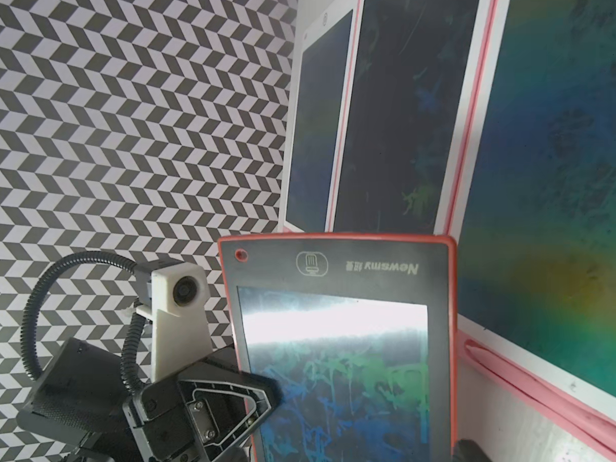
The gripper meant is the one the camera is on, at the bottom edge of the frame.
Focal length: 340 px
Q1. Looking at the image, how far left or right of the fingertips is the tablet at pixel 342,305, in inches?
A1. right 0.5 in

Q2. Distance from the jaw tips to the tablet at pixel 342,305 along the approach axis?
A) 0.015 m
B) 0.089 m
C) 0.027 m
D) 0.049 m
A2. B) 0.089 m

